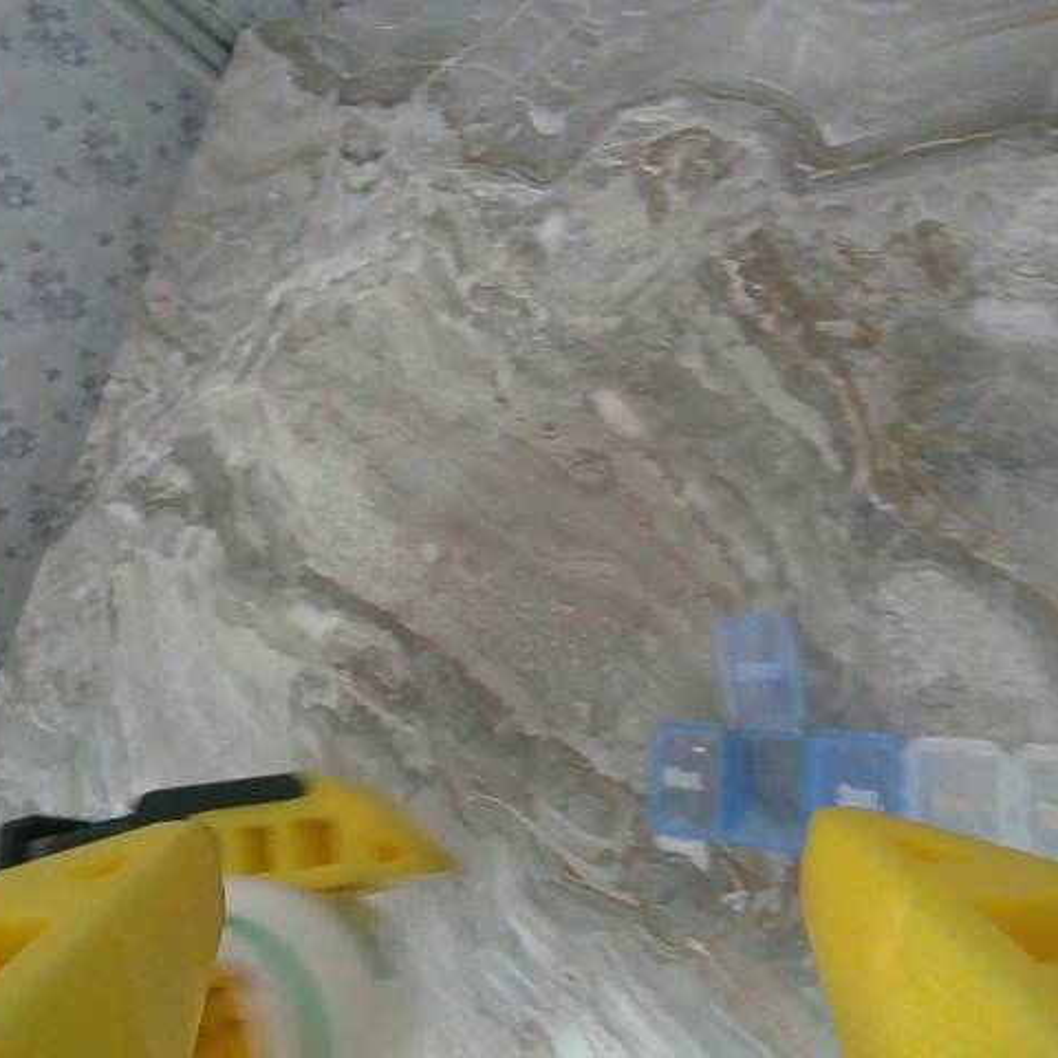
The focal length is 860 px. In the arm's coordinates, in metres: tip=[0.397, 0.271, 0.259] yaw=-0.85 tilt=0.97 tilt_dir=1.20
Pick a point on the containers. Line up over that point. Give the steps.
Containers: at (854, 774)
Going straight down, the gripper lands at: (919, 856)
Offset right in the picture ≈ -0.012 m
Offset up in the picture ≈ 0.025 m
Picture right, in the arm's axes = (cos(yaw), sin(yaw)) = (cos(-0.85), sin(-0.85)) = (0.660, -0.751)
Picture up, in the arm's axes = (-sin(yaw), cos(yaw)) = (0.751, 0.660)
Move = offset right × picture right + offset up × picture up = -0.012 × (0.660, -0.751) + 0.025 × (0.751, 0.660) = (0.011, 0.026) m
Target = tip + move = (0.397, 0.271) + (0.011, 0.026) = (0.408, 0.297) m
Length of the move = √(0.011² + 0.026²) = 0.028 m
Lined up before moving (within 0.02 m)? 0.028 ≥ 0.02, so no
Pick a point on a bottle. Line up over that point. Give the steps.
Bottle: at (287, 970)
Going straight down, the gripper lands at: (919, 856)
Offset right in the picture ≈ -0.061 m
Offset up in the picture ≈ -0.016 m
Picture right, in the arm's axes = (cos(yaw), sin(yaw)) = (cos(-0.85), sin(-0.85)) = (0.660, -0.751)
Picture up, in the arm's axes = (-sin(yaw), cos(yaw)) = (0.751, 0.660)
Move = offset right × picture right + offset up × picture up = -0.061 × (0.660, -0.751) + (-0.016) × (0.751, 0.660) = (-0.052, 0.035) m
Target = tip + move = (0.397, 0.271) + (-0.052, 0.035) = (0.345, 0.306) m
Length of the move = √((-0.052)² + 0.035²) = 0.063 m
Lined up before moving (within 0.02 m)? 0.063 ≥ 0.02, so no
